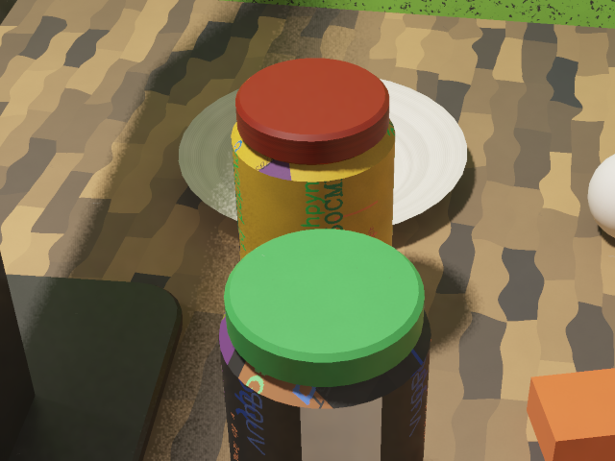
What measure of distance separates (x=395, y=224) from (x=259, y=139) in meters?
0.170

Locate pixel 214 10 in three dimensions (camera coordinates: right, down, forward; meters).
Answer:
(-0.067, -0.158, 0.824)

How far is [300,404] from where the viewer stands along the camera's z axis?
1.216ft

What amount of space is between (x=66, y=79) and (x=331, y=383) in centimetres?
44.5

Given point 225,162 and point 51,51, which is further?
point 51,51

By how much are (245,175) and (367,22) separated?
0.347 m

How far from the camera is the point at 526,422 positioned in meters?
0.510

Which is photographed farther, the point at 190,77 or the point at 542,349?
the point at 190,77

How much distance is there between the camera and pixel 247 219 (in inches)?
19.82

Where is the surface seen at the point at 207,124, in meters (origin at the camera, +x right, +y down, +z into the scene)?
(-0.059, -0.063, 0.678)

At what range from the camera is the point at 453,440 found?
503 mm

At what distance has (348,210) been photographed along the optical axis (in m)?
0.485

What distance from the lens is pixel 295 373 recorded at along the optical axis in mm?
366

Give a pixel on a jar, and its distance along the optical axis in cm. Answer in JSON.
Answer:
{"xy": [325, 351], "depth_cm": 36.2}

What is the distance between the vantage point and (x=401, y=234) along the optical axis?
0.617 meters

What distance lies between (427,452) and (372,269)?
13.7 cm

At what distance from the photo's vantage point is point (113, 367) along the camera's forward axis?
0.528 metres

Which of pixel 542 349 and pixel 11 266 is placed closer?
pixel 542 349
